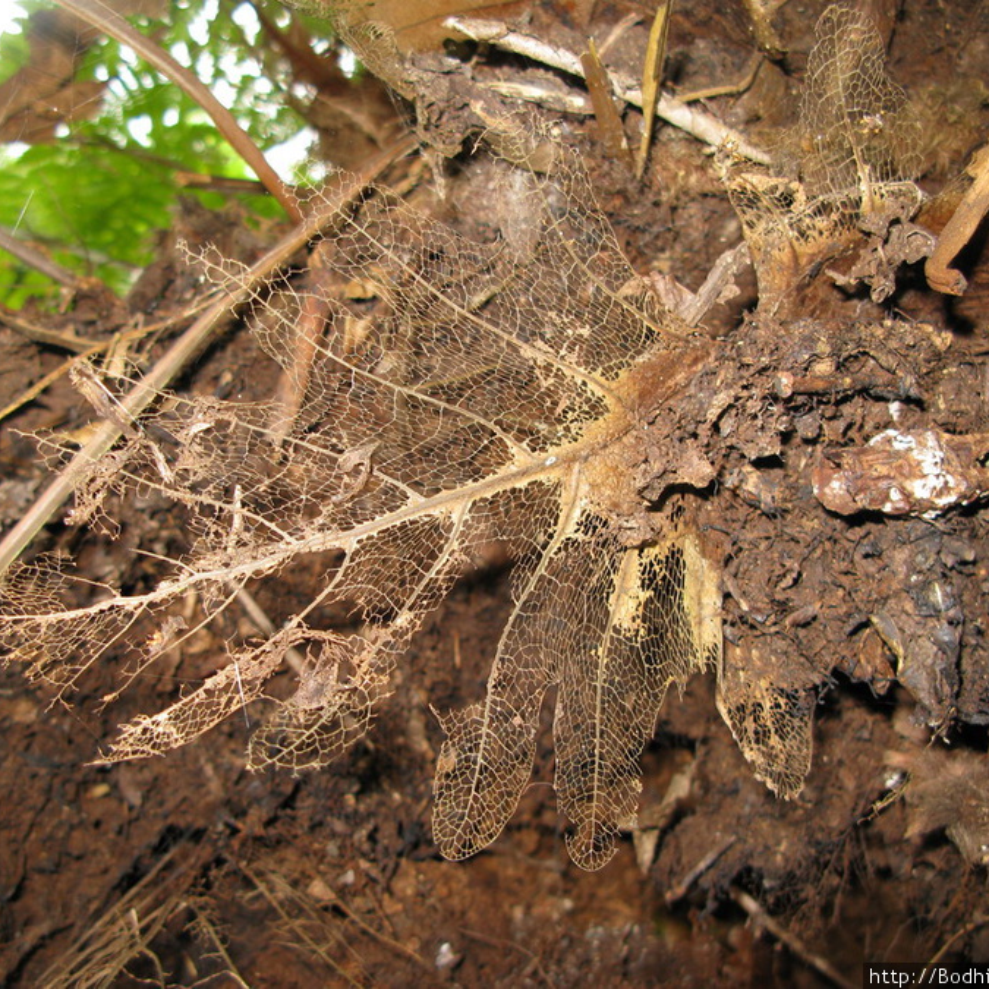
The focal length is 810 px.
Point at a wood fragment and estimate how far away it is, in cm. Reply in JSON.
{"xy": [620, 85], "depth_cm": 20.0}
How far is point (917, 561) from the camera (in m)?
0.156
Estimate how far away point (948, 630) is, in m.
0.155
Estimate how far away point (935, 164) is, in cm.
19.2
